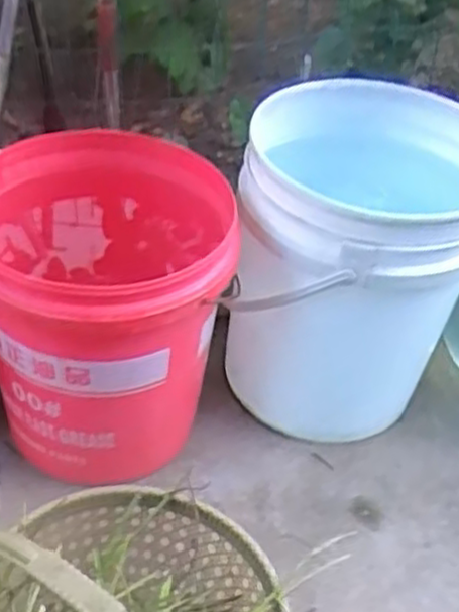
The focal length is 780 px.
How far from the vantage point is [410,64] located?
1.243 m

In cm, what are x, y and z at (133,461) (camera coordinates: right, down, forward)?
(-11.8, 19.2, 94.7)

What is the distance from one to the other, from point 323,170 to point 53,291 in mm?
450

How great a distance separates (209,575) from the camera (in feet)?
2.621

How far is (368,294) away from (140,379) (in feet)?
0.865

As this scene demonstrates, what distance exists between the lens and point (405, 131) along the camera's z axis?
101.8cm

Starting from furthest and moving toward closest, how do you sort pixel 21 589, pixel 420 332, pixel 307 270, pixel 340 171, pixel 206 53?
1. pixel 206 53
2. pixel 340 171
3. pixel 420 332
4. pixel 307 270
5. pixel 21 589

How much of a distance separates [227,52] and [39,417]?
94.7 cm

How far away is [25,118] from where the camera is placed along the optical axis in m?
1.275

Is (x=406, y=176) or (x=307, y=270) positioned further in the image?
(x=406, y=176)

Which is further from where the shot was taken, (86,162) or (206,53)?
(206,53)

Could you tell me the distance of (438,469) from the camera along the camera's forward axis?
1029mm

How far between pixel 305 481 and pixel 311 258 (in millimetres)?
323

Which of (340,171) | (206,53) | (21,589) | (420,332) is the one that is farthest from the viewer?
(206,53)

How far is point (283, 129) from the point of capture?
1.004 meters

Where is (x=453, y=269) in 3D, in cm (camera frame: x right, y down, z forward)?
(24.4, -3.7, 88.9)

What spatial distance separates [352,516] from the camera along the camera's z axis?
965 mm

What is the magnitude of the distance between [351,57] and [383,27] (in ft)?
0.190

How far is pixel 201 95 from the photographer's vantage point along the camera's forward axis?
1.556 meters

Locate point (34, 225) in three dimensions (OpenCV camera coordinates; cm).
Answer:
(-27.4, -11.3, 109.9)

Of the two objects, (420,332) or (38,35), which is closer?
(420,332)

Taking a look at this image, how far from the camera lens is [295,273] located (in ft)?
2.857

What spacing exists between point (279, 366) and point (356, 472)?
0.183 meters
